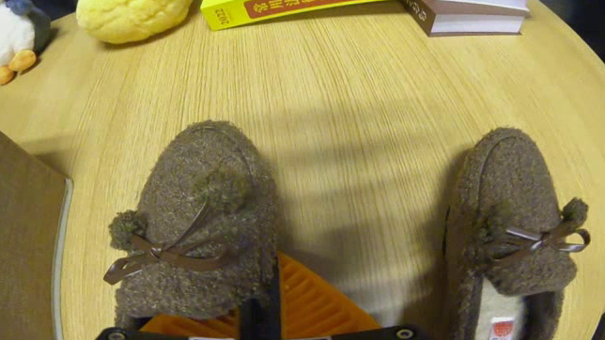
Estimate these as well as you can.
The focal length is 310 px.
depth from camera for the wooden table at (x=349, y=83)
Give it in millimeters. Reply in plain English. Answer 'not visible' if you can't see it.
The distance between the camera and the wooden table at (x=349, y=83) comes out to 269 millimeters.
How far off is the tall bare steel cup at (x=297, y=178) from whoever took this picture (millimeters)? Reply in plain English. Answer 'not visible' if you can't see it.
not visible
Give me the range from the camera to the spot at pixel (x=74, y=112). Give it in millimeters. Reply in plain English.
Along the camera's viewing axis, the spot at pixel (x=74, y=112) is 278 millimeters out.
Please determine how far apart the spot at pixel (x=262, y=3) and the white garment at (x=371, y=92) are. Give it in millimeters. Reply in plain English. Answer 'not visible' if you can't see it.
not visible
